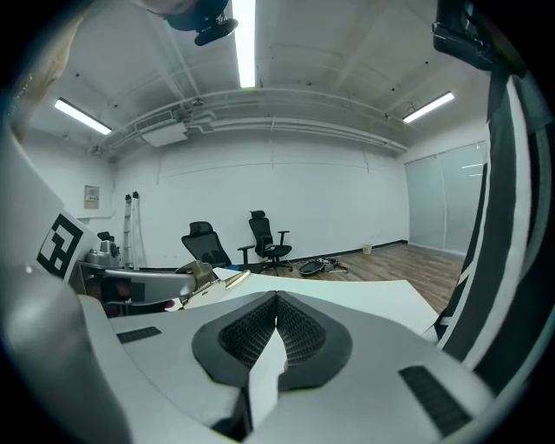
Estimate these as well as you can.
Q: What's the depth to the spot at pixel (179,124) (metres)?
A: 1.60 meters
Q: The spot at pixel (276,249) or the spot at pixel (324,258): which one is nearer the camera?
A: the spot at pixel (276,249)
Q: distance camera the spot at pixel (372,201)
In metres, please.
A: 2.83 meters
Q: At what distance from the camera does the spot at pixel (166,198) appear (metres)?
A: 2.23 meters
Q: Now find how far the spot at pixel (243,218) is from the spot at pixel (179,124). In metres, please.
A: 2.11 meters
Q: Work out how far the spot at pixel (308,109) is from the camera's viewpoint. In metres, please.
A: 2.26 meters
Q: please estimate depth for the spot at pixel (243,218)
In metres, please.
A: 2.48 meters
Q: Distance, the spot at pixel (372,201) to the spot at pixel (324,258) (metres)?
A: 1.91 meters
